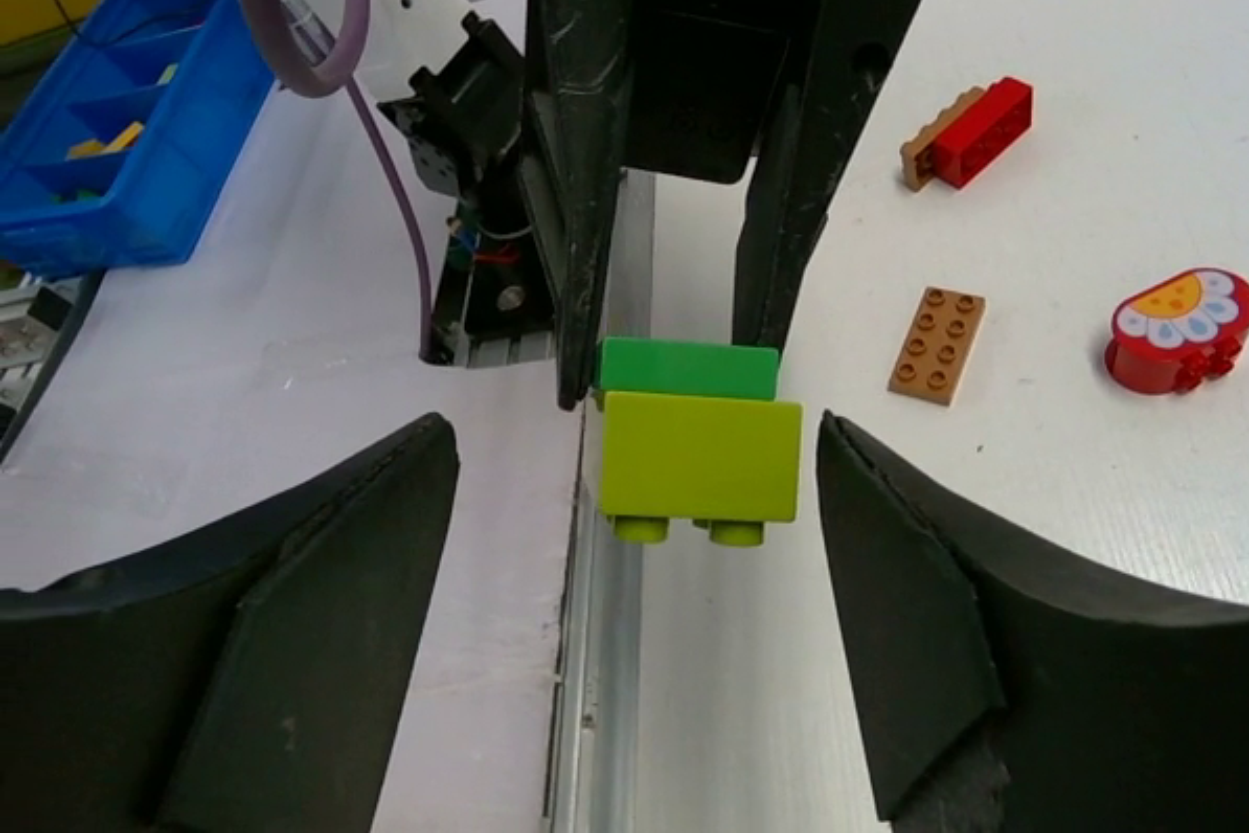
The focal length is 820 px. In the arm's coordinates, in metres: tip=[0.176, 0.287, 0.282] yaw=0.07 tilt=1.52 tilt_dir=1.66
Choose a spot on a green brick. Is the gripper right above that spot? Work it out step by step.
Green brick: at (634, 363)
Spot straight below the gripper: (635, 434)
Error right in the image ≈ 0.003 m
Error up in the image ≈ 0.007 m
Image right, in the arm's axes = (cos(yaw), sin(yaw)) = (cos(0.07), sin(0.07)) = (0.998, 0.070)
Image up, in the arm's axes = (-sin(yaw), cos(yaw)) = (-0.070, 0.998)
Move = error right * image right + error up * image up = 0.003 * (0.998, 0.070) + 0.007 * (-0.070, 0.998) = (0.003, 0.007) m
Goal = tip + move = (0.176, 0.287) + (0.003, 0.007) = (0.179, 0.294) m
Distance to move = sqrt(0.003^2 + 0.007^2) = 0.008 m
Lined up (within 0.02 m)? 0.008 < 0.02, so yes
